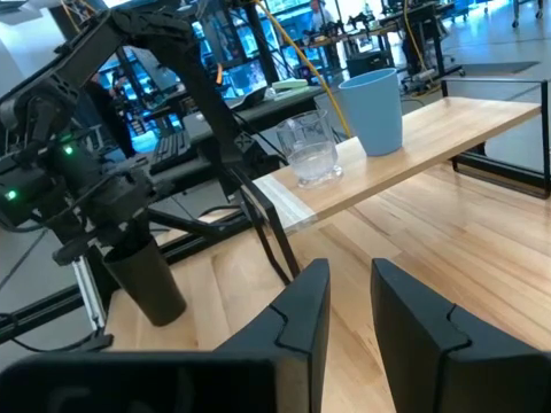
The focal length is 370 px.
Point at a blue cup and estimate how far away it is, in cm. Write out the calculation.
Location: (370, 92)
Endpoints: (367, 73), (378, 155)
Span in pixels = √((378 − 367)² + (155 − 73)²) = 83 px
Real span ≈ 11.6 cm
Distance from the camera = focal length × real span / span in pixels = 370 × 11.6 / 83 = 51.7 cm
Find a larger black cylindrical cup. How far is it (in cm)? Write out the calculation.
Location: (137, 267)
Endpoints: (127, 248), (171, 322)
Span in pixels = √((171 − 127)² + (322 − 248)²) = 86 px
Real span ≈ 13.6 cm
Distance from the camera = focal length × real span / span in pixels = 370 × 13.6 / 86 = 58.5 cm
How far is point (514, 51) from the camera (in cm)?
390.8
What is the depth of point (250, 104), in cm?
120.3
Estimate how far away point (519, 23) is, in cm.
480.8
